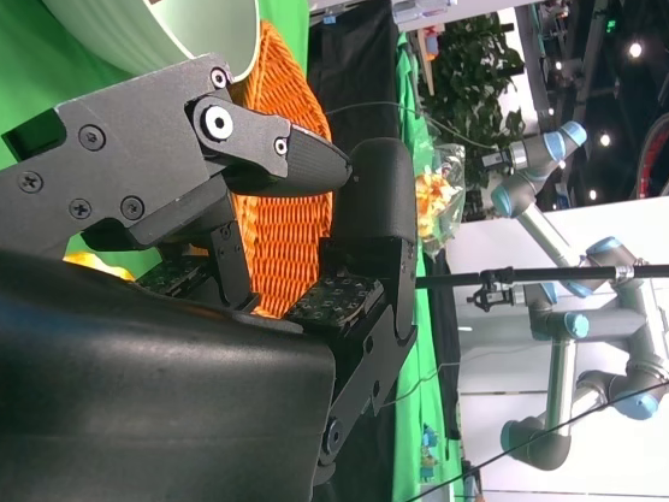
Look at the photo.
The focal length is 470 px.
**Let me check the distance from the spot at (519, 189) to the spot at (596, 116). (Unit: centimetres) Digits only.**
461.5

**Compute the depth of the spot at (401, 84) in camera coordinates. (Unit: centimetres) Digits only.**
117.9

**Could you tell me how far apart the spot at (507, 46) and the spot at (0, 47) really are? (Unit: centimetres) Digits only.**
490.0

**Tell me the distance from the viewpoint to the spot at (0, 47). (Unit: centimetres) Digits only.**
26.0

